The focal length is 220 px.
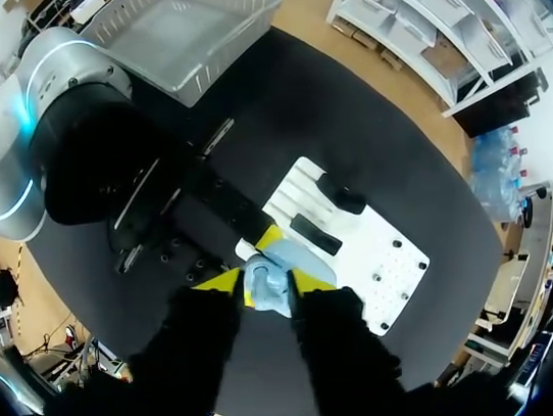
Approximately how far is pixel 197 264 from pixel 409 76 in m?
1.79

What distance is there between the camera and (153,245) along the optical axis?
121 mm

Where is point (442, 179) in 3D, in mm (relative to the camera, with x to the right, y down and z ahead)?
(316, -48, 319)

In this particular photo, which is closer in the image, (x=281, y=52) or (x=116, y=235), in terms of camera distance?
(x=116, y=235)

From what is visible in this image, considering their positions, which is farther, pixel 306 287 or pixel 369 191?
pixel 369 191

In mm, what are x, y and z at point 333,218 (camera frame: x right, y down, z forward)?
(77, 14, 287)

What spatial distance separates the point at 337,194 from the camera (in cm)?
26.2

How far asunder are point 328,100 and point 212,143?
0.24m

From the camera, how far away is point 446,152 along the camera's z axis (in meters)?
1.18

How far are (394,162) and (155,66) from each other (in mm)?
435

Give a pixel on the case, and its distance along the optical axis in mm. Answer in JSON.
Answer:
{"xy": [268, 276], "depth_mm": 122}

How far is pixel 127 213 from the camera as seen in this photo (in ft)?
0.36

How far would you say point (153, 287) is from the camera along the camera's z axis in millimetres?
260

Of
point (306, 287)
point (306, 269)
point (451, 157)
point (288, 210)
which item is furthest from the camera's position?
point (451, 157)

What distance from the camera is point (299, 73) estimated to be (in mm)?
293

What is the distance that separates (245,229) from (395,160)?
293mm

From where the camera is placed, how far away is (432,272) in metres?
0.31

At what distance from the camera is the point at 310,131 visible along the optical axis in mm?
292
